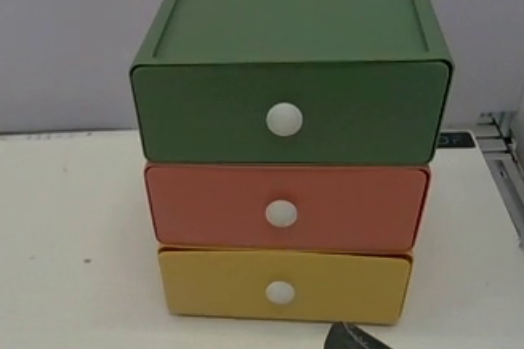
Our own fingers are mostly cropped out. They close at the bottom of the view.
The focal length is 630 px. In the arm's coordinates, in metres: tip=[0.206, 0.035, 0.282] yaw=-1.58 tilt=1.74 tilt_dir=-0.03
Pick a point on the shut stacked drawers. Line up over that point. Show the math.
Shut stacked drawers: pixel (359, 212)
Going straight down, the gripper lands: below the image
Offset right in the image ≈ 0.107 m
Offset up in the image ≈ 0.234 m
Image right, in the arm's axes = (cos(yaw), sin(yaw)) = (cos(-1.58), sin(-1.58)) = (-0.009, -1.000)
Image up, in the arm's axes = (-sin(yaw), cos(yaw)) = (1.000, -0.009)
Move = offset right * image right + offset up * image up = 0.107 * (-0.009, -1.000) + 0.234 * (1.000, -0.009) = (0.233, -0.109) m
Goal = tip + move = (0.206, 0.035) + (0.233, -0.109) = (0.439, -0.074) m
Distance to move = sqrt(0.233^2 + (-0.109)^2) = 0.257 m
Lined up before the move (within 0.02 m)? 0.257 >= 0.02, so no
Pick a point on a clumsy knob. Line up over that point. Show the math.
Clumsy knob: pixel (281, 212)
Going straight down, the gripper lands: below the image
Offset right in the image ≈ 0.056 m
Offset up in the image ≈ 0.240 m
Image right, in the arm's axes = (cos(yaw), sin(yaw)) = (cos(-1.58), sin(-1.58)) = (-0.009, -1.000)
Image up, in the arm's axes = (-sin(yaw), cos(yaw)) = (1.000, -0.009)
Move = offset right * image right + offset up * image up = 0.056 * (-0.009, -1.000) + 0.240 * (1.000, -0.009) = (0.239, -0.058) m
Goal = tip + move = (0.206, 0.035) + (0.239, -0.058) = (0.445, -0.023) m
Distance to move = sqrt(0.239^2 + (-0.058)^2) = 0.246 m
Lined up before the move (within 0.02 m)? 0.246 >= 0.02, so no
